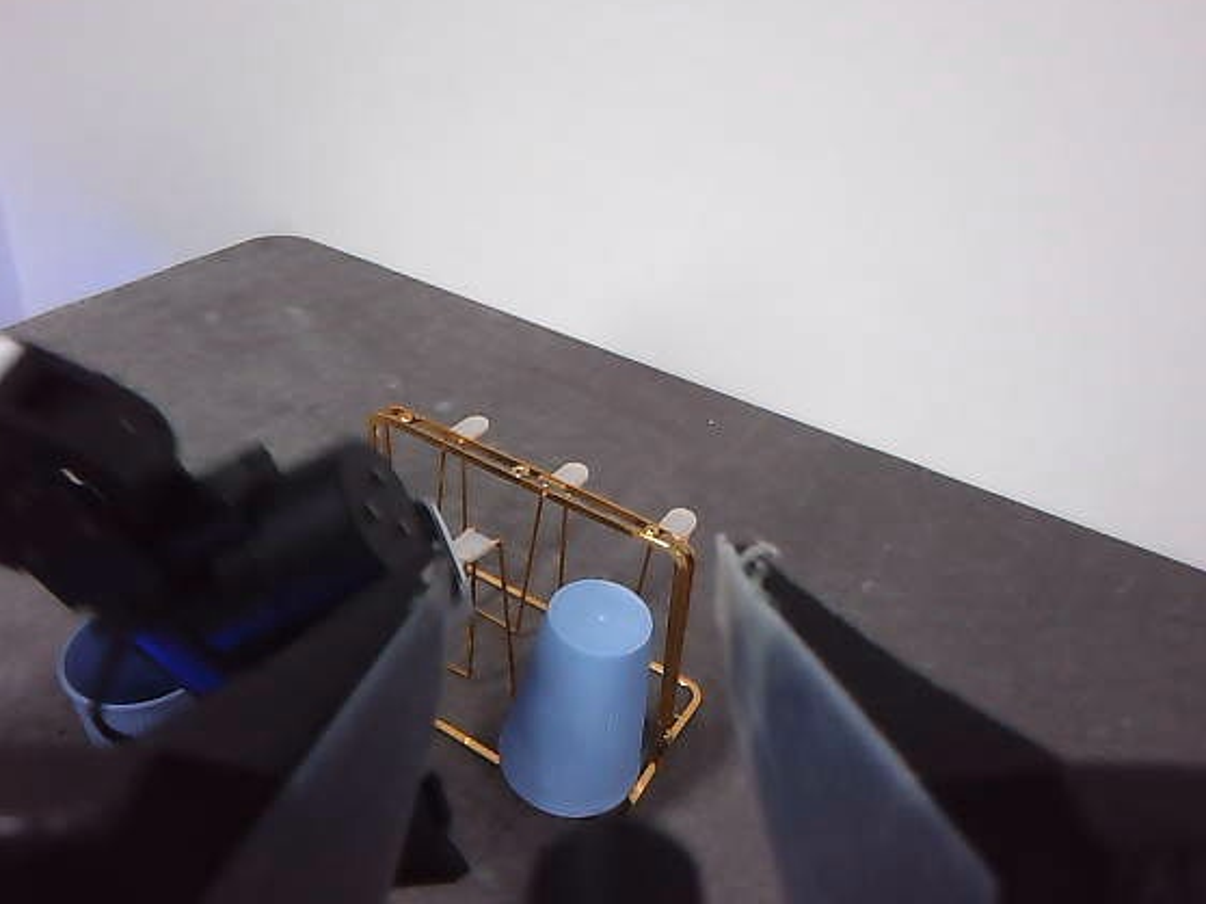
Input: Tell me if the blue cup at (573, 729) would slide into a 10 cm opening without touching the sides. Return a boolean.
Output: true
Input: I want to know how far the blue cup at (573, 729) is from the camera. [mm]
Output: 502 mm
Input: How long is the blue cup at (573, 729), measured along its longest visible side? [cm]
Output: 12.7 cm
